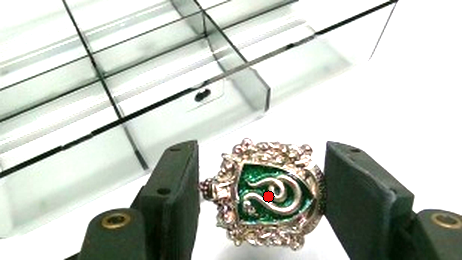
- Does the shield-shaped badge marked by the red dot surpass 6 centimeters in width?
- Nope.
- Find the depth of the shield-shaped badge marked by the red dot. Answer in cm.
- ~9.0 centimeters.
